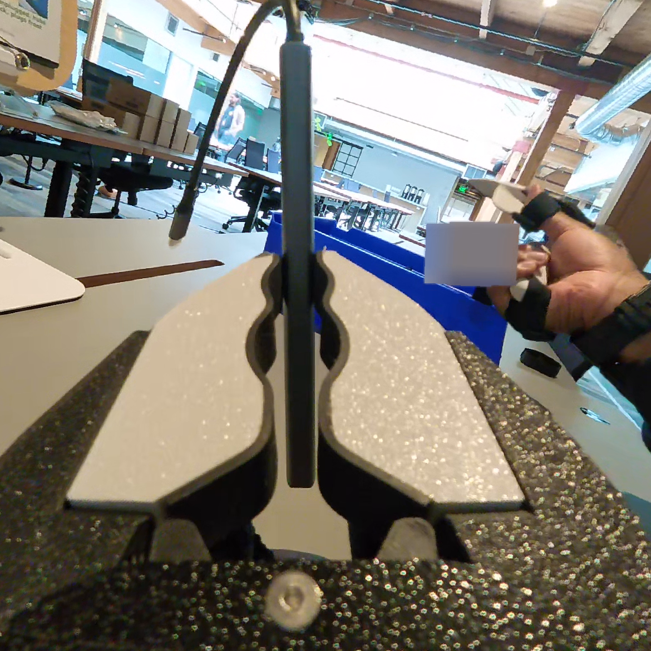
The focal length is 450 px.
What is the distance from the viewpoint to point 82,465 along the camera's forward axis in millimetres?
67

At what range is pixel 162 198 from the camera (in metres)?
4.791

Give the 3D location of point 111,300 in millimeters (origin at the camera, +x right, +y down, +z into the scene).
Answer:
(-190, -23, 378)

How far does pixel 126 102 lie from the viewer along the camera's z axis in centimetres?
242.3

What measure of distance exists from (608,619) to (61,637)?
6.1 centimetres

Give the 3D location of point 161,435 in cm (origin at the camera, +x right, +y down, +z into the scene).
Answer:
(-2.7, 1.8, 7.3)

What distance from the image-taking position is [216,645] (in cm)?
4.8

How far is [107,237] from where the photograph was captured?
21.14 inches

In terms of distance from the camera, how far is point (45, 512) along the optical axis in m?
0.061

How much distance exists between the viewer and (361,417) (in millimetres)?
79

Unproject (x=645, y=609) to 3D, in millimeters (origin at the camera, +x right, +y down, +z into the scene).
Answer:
(37, 33, 58)

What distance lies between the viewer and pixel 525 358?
79.1cm

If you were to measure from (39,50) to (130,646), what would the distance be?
471mm

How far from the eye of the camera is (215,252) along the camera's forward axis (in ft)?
2.179
